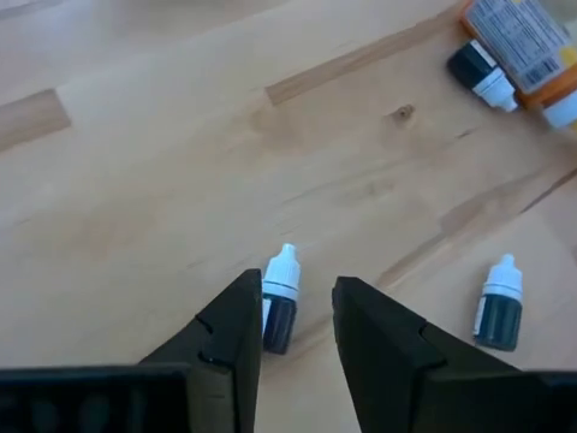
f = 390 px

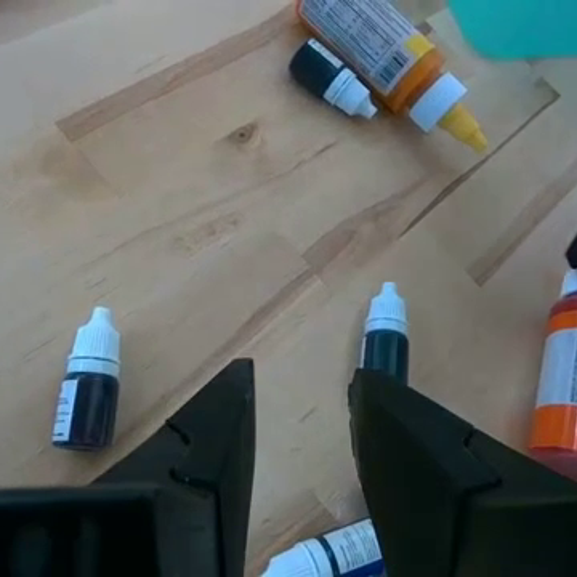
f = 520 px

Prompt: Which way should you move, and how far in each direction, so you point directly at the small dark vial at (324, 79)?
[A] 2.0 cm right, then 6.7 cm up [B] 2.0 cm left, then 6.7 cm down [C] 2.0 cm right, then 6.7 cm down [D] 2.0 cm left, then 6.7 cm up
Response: [A]

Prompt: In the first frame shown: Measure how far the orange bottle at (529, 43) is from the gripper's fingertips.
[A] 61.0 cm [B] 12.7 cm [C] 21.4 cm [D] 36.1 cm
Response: [C]

